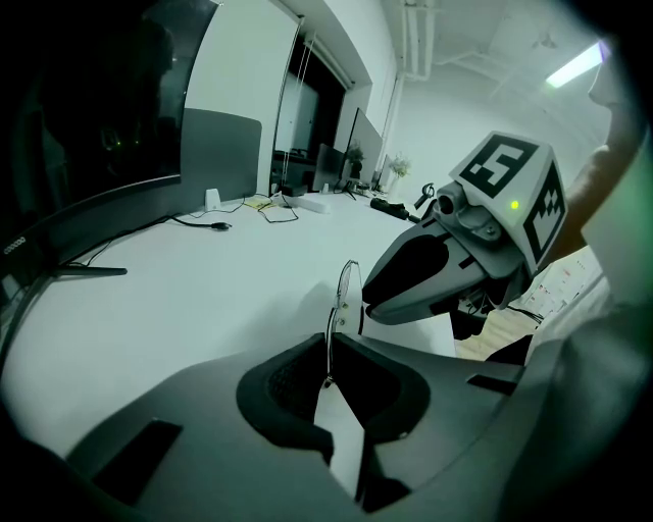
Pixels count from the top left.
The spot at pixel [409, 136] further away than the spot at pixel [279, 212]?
Yes
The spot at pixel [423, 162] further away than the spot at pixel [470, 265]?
Yes
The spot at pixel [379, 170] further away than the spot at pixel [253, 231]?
Yes
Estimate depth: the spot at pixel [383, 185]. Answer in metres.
1.85 m
